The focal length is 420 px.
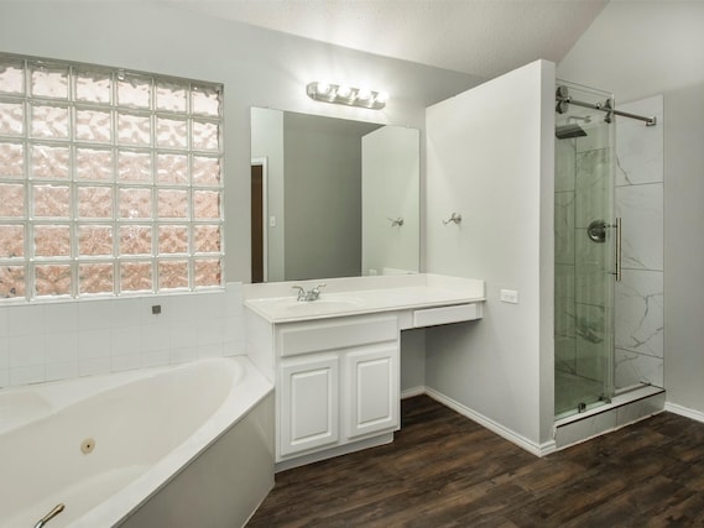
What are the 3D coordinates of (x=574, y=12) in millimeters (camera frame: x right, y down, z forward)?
(1626, -1835, 3101)

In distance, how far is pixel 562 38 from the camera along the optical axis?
10.8 feet

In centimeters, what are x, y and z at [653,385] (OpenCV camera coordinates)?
(215, 86, 303)

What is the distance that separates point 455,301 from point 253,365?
1.28 meters

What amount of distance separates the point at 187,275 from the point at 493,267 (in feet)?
6.14

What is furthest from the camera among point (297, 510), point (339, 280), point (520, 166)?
point (339, 280)

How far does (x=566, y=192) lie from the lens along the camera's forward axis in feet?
8.23

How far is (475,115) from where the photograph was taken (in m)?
2.72

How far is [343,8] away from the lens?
2.57 metres

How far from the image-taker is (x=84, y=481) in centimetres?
190

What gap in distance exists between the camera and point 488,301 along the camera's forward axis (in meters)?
2.71

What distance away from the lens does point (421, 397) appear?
3254mm

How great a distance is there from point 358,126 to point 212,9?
1.12 metres

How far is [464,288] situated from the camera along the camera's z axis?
2.86 meters

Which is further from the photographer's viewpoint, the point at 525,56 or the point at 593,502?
the point at 525,56

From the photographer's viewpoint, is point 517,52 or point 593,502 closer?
point 593,502

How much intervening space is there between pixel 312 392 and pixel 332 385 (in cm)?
12

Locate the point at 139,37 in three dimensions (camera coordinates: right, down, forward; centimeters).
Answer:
(-115, -122, 225)

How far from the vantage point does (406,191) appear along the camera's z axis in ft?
10.4

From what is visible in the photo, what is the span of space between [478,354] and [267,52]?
2.35m

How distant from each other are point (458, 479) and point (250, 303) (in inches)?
58.5

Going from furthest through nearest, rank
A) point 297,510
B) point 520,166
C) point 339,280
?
1. point 339,280
2. point 520,166
3. point 297,510

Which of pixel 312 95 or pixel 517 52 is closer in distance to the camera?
pixel 312 95
